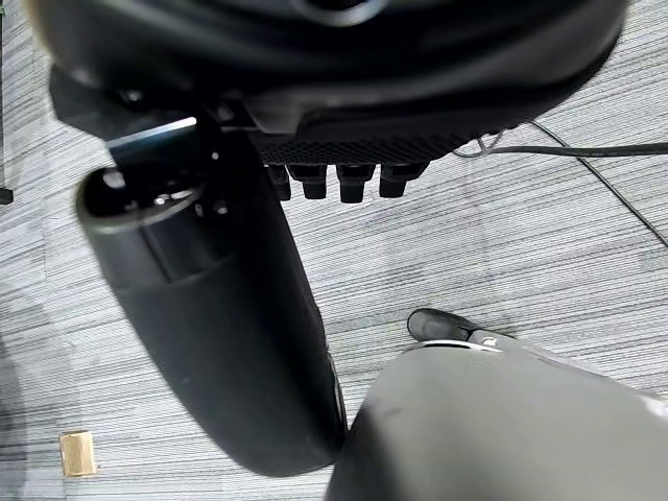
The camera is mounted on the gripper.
How much distance separates the camera from the surface at column 628, row 411 in inches? -> 4.3 in
farther from camera: the surface at column 133, row 102 or the surface at column 147, row 451? -> The surface at column 147, row 451
Distance of the surface at column 586, row 391 from the lens in inches? -> 4.9 in
distance from camera to the surface at column 428, row 438 in inches? -> 3.9 in
Say which is nearer to the lens: the surface at column 278, row 271 or the surface at column 55, row 211. -> The surface at column 278, row 271
Estimate how far the surface at column 628, row 411 lies from the surface at column 428, row 438 in the physical scene. Use inches. -> 3.0 in
